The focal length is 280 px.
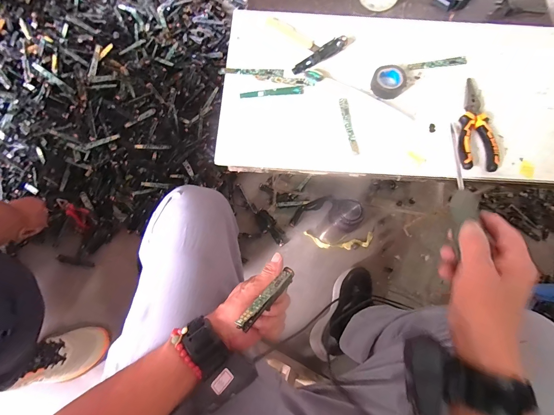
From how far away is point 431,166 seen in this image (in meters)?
0.410

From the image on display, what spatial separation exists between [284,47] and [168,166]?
522 millimetres

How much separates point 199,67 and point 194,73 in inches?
1.21

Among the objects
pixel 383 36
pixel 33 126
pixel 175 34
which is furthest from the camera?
pixel 175 34

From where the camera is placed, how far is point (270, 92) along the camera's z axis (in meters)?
0.439

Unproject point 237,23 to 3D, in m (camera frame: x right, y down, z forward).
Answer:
(-0.066, -0.309, 0.473)

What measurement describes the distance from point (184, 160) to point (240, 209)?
0.717 feet

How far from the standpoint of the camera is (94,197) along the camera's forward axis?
824mm

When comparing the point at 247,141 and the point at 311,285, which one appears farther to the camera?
the point at 311,285

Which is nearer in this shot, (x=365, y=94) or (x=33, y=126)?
(x=365, y=94)

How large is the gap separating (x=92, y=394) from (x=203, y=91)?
84.3 cm

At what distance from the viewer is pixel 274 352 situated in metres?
0.723

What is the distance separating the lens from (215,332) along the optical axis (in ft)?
1.051

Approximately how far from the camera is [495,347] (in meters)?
0.238

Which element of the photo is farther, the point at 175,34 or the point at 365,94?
the point at 175,34

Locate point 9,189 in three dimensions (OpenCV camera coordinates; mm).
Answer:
(-763, -53, 808)

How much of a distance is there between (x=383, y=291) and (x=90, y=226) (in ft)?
2.747

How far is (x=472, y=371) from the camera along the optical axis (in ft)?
0.795

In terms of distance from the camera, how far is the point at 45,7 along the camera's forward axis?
923 millimetres

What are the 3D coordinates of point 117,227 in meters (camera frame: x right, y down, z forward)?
(-0.461, 0.058, 0.816)

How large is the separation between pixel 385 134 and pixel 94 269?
81.4 centimetres

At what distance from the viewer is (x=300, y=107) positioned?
440 mm

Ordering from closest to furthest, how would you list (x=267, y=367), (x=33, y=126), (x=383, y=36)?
(x=267, y=367)
(x=383, y=36)
(x=33, y=126)
